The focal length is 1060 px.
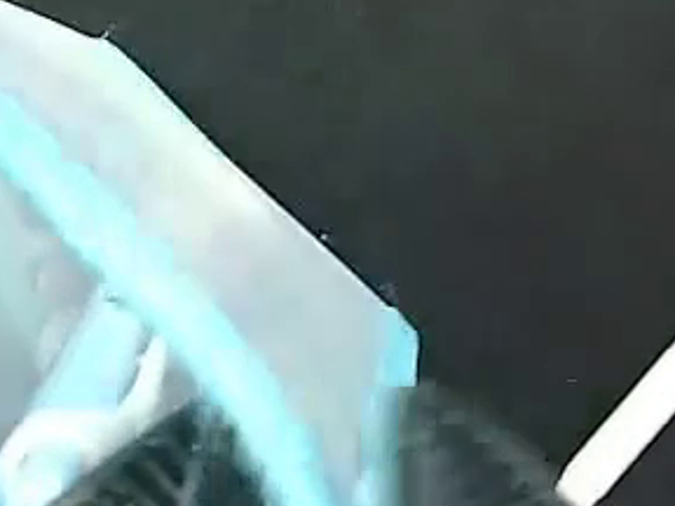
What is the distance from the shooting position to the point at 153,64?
1.047 feet

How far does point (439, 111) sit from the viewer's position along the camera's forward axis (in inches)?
12.70

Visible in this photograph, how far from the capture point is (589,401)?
31.4cm

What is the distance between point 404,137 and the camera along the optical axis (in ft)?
1.05

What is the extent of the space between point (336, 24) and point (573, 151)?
0.268ft

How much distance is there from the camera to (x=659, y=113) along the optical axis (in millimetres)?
326

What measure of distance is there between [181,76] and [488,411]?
13.5cm

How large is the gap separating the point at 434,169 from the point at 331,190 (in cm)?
3.2

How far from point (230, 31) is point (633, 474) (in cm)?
17.9

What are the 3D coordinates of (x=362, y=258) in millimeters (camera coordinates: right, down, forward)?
(7, 2, 315)

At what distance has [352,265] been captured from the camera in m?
0.32

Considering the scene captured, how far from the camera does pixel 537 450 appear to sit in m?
0.31

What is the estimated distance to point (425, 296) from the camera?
0.32 m

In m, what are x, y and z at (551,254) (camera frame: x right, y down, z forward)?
(0.065, 0.000, 0.319)

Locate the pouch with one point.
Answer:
[80, 275]
